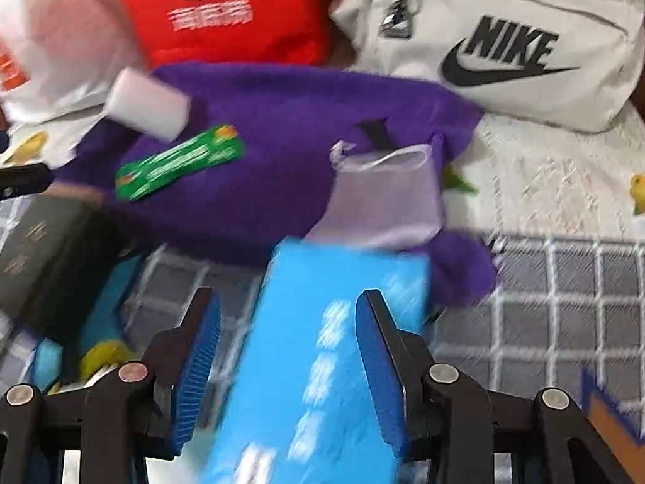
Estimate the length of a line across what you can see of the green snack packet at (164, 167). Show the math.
Actual span ≈ 13.1 cm
Endpoints: (115, 188), (238, 137)
Span in the image = sqrt((238 - 115)^2 + (188 - 137)^2) = 133 px
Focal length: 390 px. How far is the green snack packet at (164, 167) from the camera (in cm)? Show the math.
Distance = focal length * actual span / span in the image = 390 * 13.1 / 133 = 38.4 cm
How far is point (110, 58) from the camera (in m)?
0.441
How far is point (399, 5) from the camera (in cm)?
33.0
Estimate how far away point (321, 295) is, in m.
0.197
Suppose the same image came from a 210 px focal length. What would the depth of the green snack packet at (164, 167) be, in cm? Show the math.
Distance = focal length * actual span / span in the image = 210 * 13.1 / 133 = 20.7 cm
